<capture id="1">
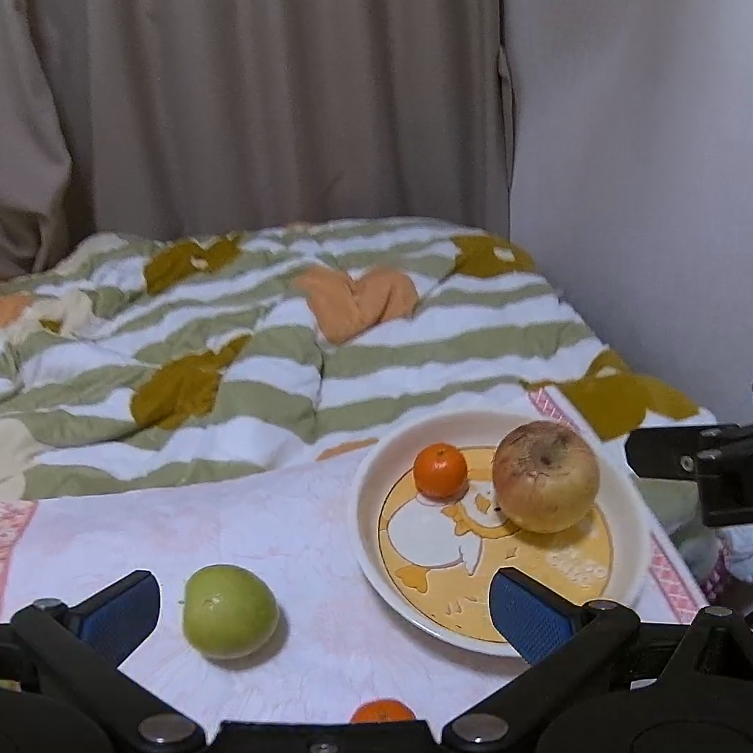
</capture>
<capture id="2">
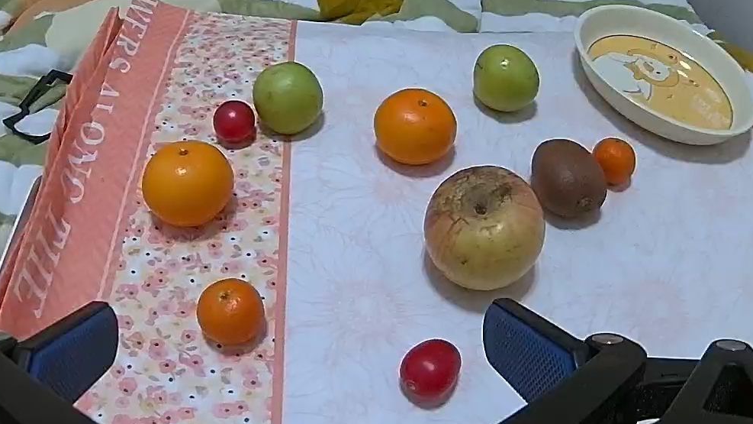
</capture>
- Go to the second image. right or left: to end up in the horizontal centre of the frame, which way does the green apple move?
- left
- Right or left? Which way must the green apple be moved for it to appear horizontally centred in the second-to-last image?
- right
